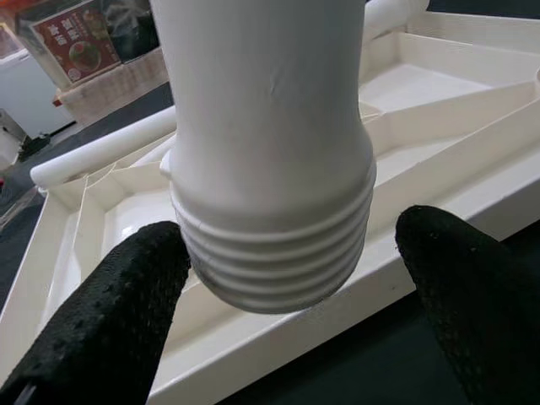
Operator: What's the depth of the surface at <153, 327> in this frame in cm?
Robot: 7.5 cm.
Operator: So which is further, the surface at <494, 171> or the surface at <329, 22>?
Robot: The surface at <494, 171>.
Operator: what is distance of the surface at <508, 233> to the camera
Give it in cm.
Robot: 17.3 cm.
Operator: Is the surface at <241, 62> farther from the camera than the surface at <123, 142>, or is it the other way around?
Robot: The surface at <123, 142>.
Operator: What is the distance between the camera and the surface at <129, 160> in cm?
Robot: 39.2 cm.
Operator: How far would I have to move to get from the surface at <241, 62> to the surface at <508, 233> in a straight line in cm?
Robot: 17.4 cm.
